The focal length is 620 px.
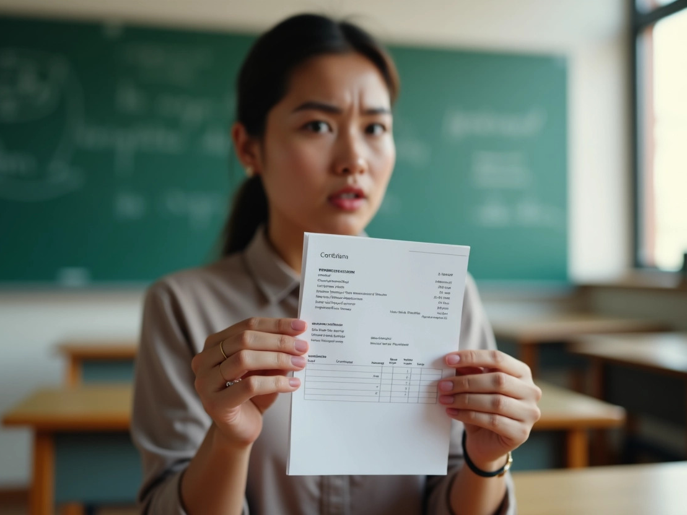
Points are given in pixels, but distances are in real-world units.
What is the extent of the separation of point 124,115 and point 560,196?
2.72m

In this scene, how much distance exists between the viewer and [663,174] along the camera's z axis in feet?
12.9

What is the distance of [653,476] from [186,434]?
2.85 ft

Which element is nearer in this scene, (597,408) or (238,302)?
(238,302)

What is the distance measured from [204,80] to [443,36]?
1491 millimetres

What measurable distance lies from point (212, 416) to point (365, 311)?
0.24 metres

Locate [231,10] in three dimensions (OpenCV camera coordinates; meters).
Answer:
(-0.65, -1.43, 3.61)

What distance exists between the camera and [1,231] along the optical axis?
332 centimetres

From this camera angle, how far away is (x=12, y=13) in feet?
10.9

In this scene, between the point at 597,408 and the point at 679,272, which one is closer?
the point at 597,408

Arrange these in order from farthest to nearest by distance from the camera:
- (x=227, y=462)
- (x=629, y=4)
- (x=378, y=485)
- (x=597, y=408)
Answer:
(x=629, y=4) → (x=597, y=408) → (x=378, y=485) → (x=227, y=462)

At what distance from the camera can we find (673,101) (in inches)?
152

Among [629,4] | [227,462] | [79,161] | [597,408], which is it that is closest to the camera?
[227,462]

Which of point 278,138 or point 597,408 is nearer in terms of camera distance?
point 278,138

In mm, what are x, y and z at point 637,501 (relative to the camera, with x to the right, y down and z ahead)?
(499, 415, 1066)

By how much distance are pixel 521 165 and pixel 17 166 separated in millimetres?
2977

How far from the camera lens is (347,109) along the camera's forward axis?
3.46ft

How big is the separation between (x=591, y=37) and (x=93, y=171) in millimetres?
3229

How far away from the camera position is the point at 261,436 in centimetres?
102

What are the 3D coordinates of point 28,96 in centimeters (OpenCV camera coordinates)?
(-172, -88, 339)

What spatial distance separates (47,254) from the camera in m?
3.37

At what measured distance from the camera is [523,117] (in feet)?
13.1

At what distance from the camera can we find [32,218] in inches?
132
